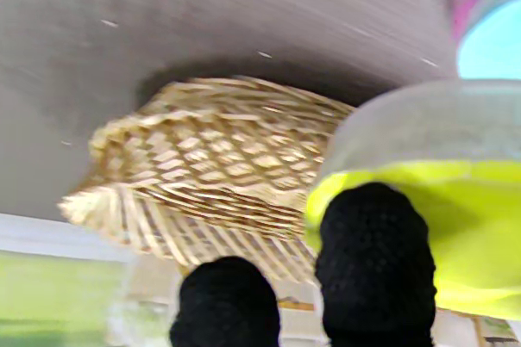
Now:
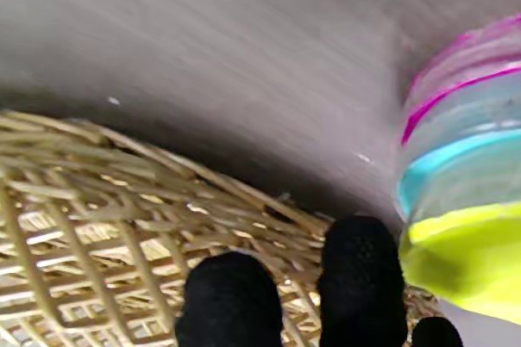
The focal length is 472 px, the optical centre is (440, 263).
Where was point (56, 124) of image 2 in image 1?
[227, 81]
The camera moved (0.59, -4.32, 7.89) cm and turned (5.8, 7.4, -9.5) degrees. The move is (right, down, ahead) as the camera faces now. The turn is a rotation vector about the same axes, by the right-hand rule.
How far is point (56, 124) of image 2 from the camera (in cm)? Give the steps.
In image 1: (227, 81)
Lens distortion: too large to triangulate
Estimated depth: about 16.5 cm
